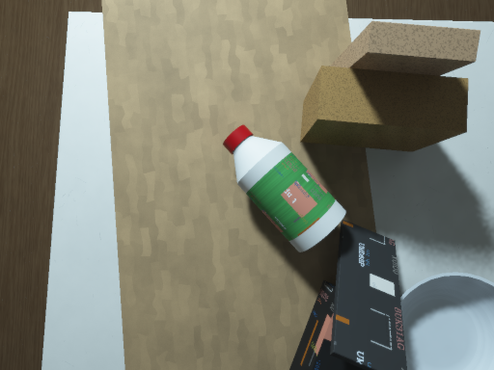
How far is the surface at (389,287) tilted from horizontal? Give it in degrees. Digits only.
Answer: 44
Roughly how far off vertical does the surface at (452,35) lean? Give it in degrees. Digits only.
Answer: 79
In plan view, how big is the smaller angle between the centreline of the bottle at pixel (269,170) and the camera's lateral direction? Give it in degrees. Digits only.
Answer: 48
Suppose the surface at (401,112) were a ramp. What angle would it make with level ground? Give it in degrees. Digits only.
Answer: 0
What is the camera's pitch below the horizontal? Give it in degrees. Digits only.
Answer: 85
